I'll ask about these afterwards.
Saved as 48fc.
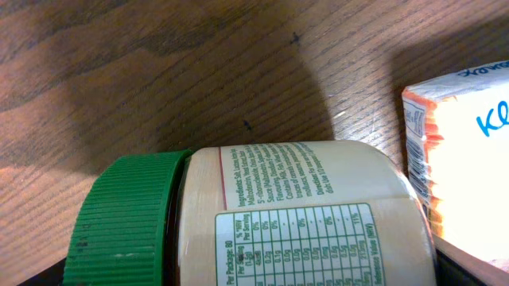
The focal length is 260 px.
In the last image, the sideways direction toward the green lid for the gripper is left.
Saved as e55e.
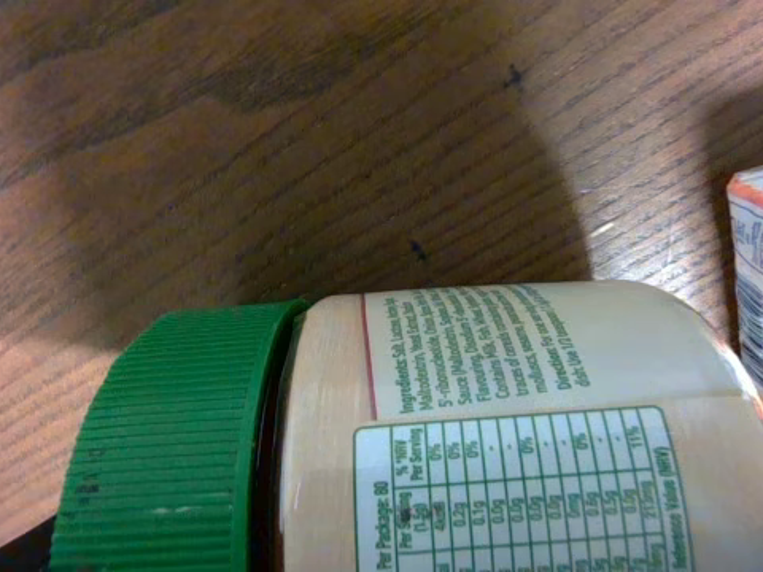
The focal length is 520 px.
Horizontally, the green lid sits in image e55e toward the left.
